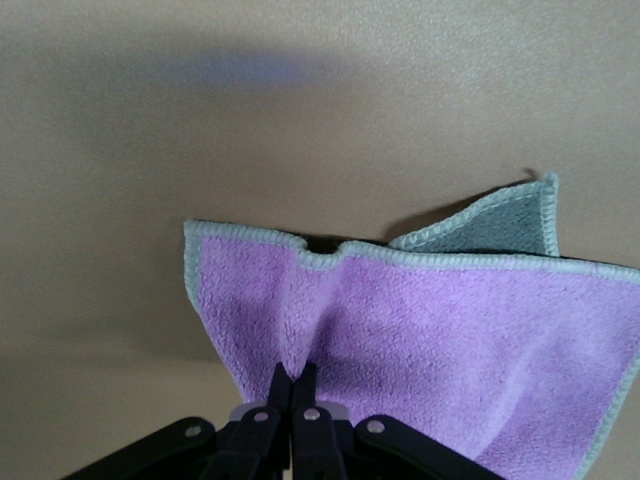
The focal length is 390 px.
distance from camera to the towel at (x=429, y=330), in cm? 15.1 centimetres
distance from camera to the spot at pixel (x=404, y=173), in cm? 14.0 centimetres
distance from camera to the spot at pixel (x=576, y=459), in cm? 18.1 centimetres
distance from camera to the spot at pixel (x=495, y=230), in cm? 14.6 centimetres
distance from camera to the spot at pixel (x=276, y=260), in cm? 14.4 centimetres
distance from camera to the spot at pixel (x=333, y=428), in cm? 11.1 centimetres
